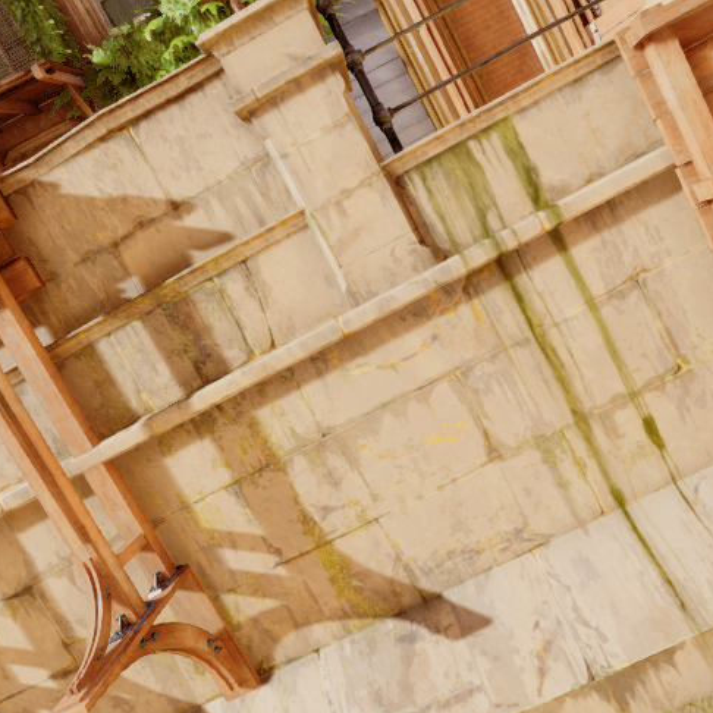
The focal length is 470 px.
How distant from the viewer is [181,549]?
3.16m

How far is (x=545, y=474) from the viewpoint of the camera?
9.35ft

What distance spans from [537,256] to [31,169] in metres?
3.02

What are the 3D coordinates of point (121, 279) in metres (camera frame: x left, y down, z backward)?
(1.42, -0.48, -2.94)

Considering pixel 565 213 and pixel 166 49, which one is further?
pixel 166 49

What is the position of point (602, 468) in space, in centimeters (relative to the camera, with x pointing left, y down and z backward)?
(-151, 68, -281)

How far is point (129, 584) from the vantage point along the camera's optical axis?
2750mm

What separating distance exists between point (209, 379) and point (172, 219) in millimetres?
984

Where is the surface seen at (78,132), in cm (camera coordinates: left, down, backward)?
(161, -131, -278)

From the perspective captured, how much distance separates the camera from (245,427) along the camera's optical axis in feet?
9.78

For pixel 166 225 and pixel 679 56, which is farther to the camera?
pixel 166 225

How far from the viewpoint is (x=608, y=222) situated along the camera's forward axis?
256 centimetres

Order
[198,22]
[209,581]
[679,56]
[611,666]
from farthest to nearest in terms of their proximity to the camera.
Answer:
[198,22] → [209,581] → [611,666] → [679,56]

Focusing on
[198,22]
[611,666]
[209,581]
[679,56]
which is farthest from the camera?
[198,22]

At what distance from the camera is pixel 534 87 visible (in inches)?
96.4

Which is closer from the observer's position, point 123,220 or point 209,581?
point 123,220

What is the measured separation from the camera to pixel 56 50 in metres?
7.33

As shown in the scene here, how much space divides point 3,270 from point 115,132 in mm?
1054

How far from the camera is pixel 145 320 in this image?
292 centimetres

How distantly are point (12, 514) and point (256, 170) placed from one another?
266cm

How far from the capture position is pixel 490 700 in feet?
9.00

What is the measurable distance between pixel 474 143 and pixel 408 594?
2791 millimetres

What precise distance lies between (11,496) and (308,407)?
1.86 meters
